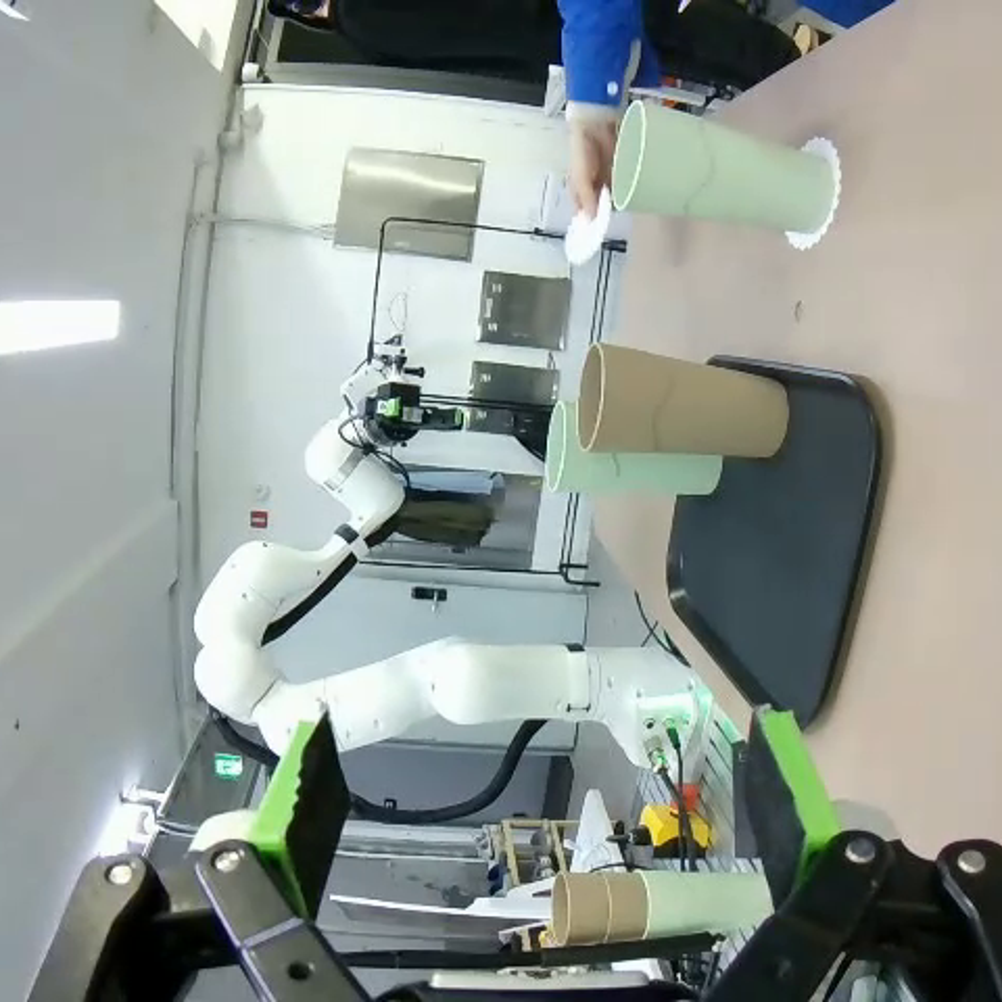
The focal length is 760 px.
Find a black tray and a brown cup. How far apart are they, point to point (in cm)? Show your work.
Black tray: at (767, 552), depth ≈ 60.0 cm
Brown cup: at (646, 401), depth ≈ 54.7 cm
Gap across the image ≈ 15.7 cm
Depth gap = 60.0 − 54.7 = 5.3 cm
Total distance = √(gap across the image² + depth gap²) = √(15.7² + 5.3²) = 16.6 cm
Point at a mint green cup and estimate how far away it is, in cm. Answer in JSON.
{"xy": [683, 165], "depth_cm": 48.3}
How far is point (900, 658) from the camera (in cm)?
41.4
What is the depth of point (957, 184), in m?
0.36
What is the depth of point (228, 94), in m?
3.68
